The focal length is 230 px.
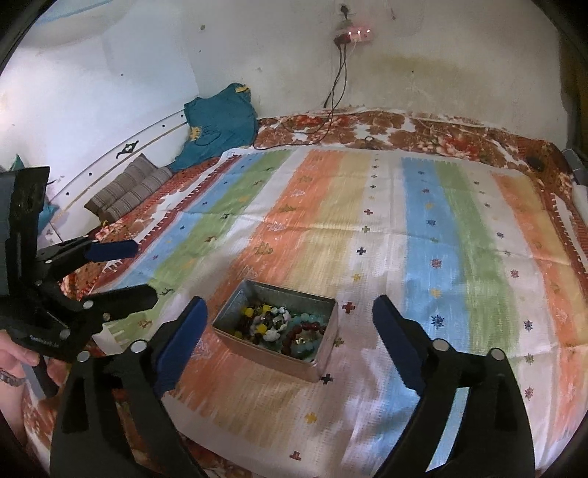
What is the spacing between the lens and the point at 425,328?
10.46 inches

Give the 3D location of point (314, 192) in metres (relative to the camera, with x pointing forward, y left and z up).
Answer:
(0.568, -0.051, 0.123)

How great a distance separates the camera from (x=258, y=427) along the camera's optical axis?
20.2 centimetres

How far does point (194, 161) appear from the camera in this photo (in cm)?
90.9

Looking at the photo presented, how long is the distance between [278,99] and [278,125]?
0.605 ft

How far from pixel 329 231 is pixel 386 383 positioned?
306 mm

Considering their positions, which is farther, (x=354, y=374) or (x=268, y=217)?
(x=268, y=217)

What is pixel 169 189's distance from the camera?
78.9 centimetres

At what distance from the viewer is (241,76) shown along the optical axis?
3.240ft

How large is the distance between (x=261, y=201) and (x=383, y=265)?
34.9 cm

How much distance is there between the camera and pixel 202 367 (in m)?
0.273

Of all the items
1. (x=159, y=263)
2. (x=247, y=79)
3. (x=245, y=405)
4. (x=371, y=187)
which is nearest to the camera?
(x=245, y=405)

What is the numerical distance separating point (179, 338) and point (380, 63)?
1102 millimetres

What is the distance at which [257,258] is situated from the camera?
433 mm

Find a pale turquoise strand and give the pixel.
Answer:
(304, 317)

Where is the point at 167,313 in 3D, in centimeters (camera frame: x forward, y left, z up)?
(35.3, 23.3, -13.3)

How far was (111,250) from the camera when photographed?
0.538 ft

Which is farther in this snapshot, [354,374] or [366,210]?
[366,210]
